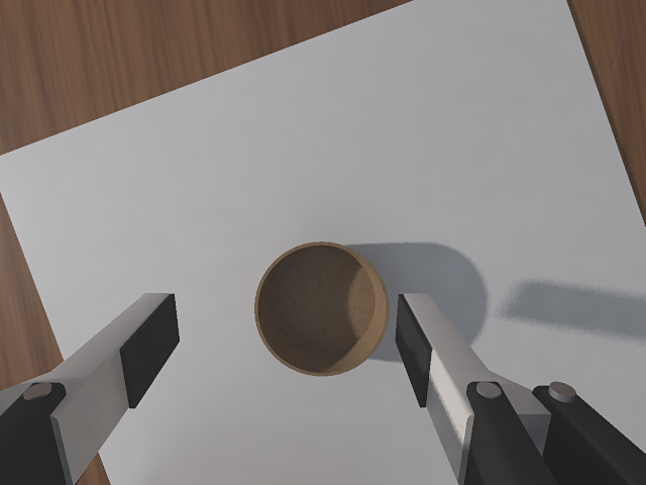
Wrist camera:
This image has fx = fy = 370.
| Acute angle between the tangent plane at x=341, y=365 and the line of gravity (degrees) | 6 |
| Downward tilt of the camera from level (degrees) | 89 |
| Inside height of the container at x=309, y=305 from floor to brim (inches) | 0.8 |
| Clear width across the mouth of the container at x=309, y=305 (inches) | 2.4 |
